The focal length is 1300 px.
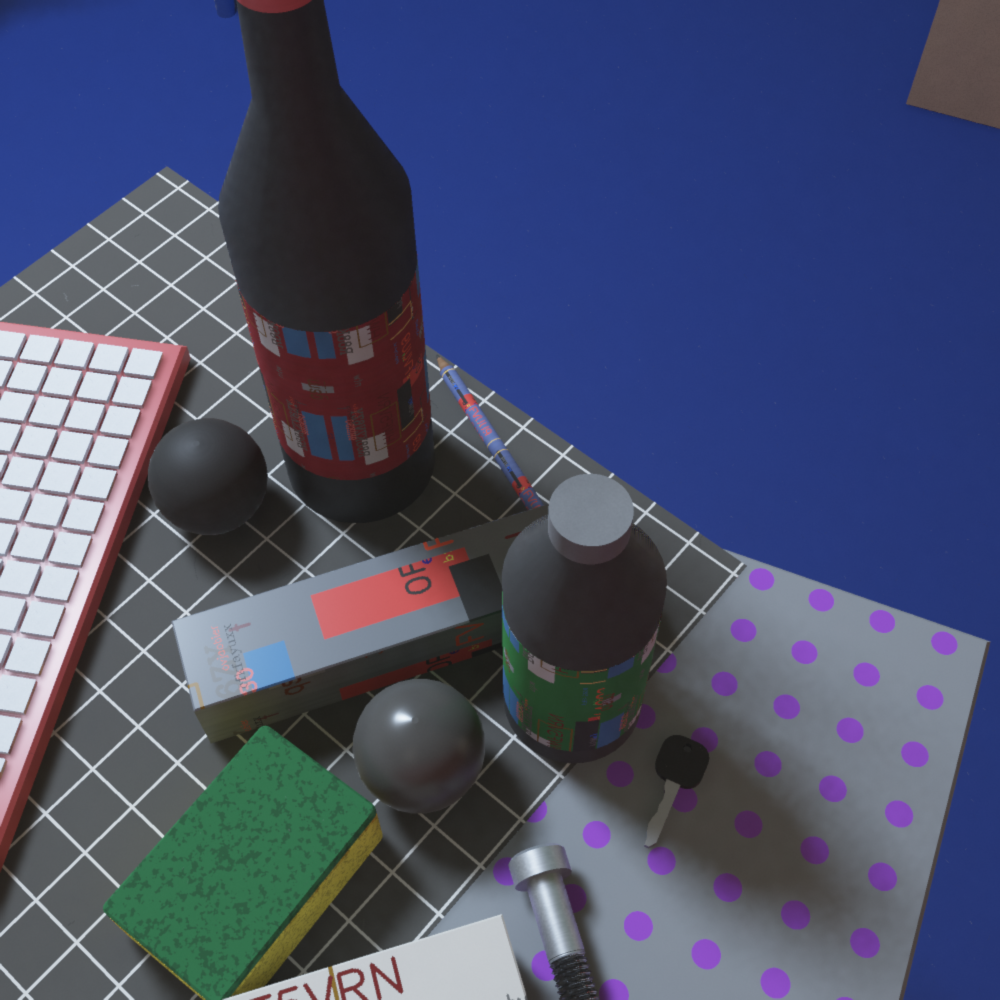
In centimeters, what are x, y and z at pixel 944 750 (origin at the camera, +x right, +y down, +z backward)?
(20.0, 11.3, -58.7)

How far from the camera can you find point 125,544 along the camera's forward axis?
25.44 inches

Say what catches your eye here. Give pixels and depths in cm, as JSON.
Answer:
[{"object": "sponge", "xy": [246, 869], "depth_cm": 52.3}, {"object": "ball", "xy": [207, 476], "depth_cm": 60.5}]

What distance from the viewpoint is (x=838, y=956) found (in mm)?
540

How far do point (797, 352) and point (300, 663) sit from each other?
111.2 cm

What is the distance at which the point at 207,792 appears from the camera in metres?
0.540

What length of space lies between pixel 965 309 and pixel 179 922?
4.410 feet

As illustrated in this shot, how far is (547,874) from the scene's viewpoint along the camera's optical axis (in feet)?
1.769

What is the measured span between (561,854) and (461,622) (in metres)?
0.109

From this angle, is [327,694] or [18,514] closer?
[327,694]

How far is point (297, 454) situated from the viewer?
614mm

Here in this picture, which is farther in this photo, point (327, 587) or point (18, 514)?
point (18, 514)

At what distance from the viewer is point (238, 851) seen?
1.729ft

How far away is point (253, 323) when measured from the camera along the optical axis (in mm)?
542

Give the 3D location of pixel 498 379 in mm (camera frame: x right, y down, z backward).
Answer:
(-2, -142, -1541)

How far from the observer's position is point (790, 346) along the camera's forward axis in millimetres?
1564

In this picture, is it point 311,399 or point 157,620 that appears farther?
point 157,620

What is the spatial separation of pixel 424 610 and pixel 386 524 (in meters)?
0.081
